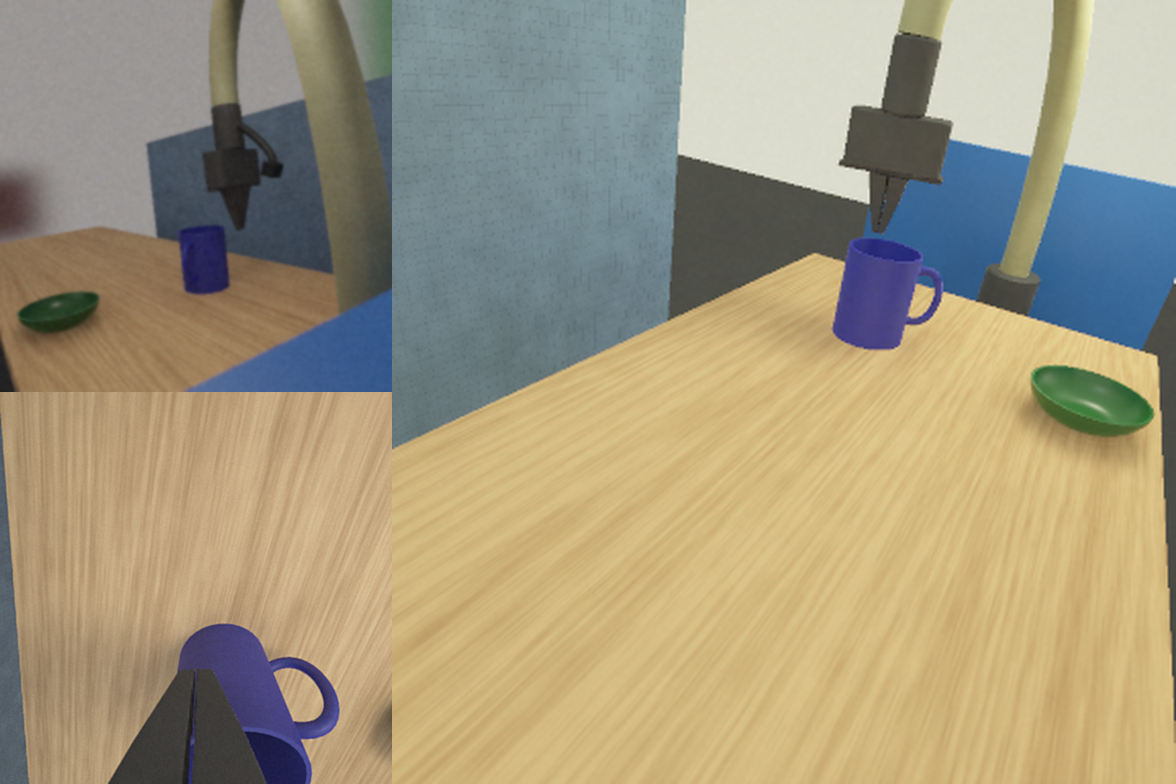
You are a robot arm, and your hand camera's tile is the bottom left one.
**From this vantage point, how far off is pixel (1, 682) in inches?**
26.3in

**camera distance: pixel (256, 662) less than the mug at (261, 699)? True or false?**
False

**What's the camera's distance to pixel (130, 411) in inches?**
6.5in

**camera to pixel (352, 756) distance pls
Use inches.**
10.9in

